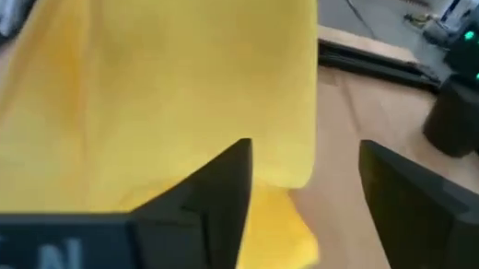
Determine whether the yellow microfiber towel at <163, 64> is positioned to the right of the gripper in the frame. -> No
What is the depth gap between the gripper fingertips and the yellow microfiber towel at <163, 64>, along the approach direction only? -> Roughly 3.2 in ahead of the tips.
